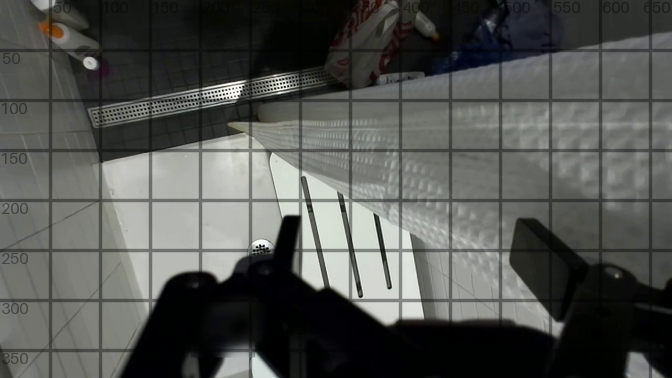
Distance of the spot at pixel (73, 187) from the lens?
~1.09 m.

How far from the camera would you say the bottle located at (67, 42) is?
~1.10 m.

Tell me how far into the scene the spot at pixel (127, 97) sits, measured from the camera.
~1.33 m.

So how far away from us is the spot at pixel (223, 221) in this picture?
~1.41 m.

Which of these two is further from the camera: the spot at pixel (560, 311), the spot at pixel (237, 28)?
The spot at pixel (237, 28).

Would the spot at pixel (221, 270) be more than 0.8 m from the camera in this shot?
Yes.

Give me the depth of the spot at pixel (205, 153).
~1.37 m.

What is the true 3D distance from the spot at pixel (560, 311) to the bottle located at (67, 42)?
~1.37 m.

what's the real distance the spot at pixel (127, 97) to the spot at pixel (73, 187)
~0.39 m.

